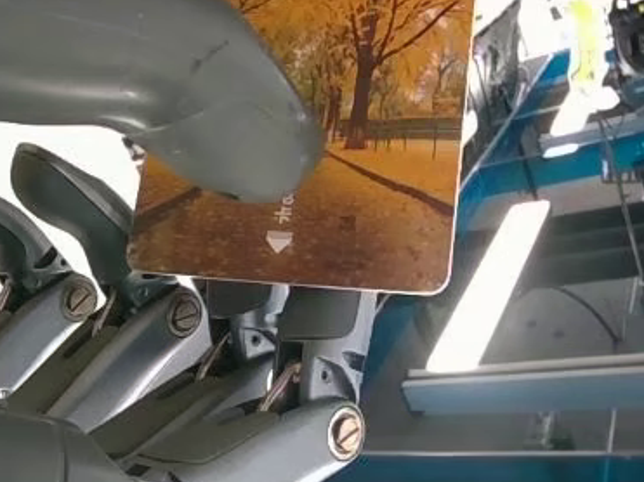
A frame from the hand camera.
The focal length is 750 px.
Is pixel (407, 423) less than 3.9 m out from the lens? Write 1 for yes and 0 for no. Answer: 1
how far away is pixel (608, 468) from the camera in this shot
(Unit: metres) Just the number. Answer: 2.32
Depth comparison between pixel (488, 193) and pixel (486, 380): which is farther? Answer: pixel (488, 193)
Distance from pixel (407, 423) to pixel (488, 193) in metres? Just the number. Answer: 2.08
